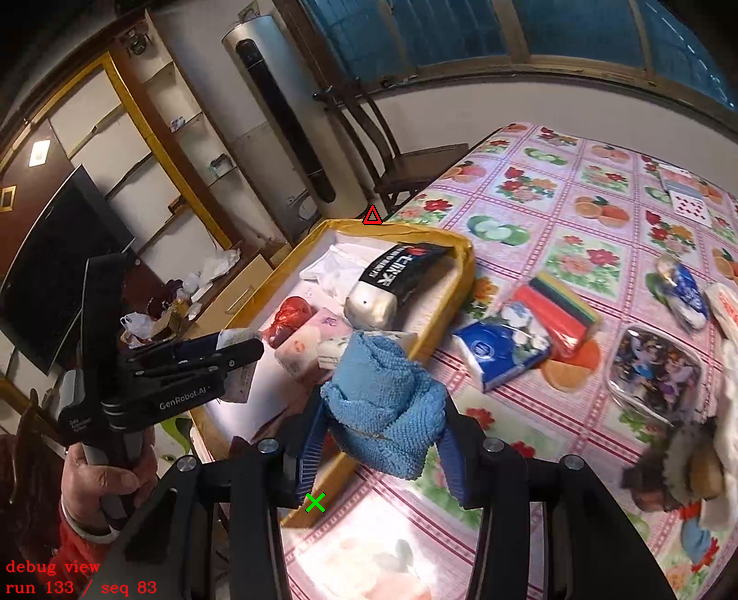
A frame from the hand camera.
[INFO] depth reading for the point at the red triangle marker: 2.072 metres.
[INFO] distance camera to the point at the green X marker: 0.177 metres.
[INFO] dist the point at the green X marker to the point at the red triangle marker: 2.109 metres.
